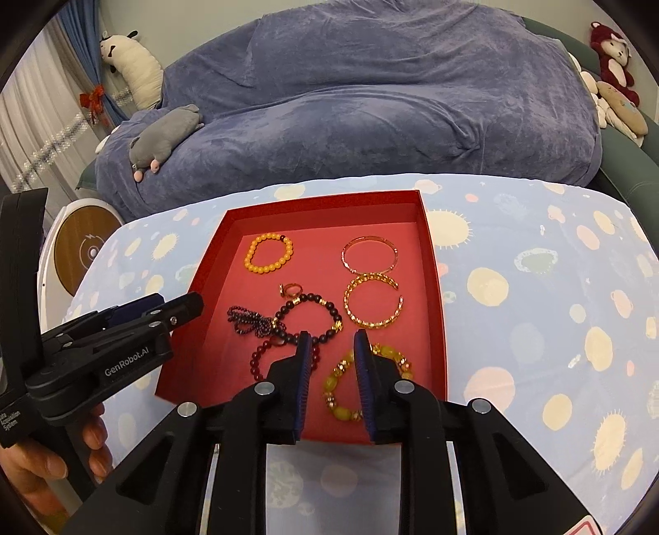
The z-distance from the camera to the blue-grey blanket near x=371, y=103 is 0.670 m.
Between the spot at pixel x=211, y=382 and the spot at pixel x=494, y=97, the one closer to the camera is the spot at pixel x=211, y=382.
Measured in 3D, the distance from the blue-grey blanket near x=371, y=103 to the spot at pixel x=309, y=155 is 0.269 m.
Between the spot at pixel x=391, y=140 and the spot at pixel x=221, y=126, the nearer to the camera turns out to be the spot at pixel x=391, y=140.
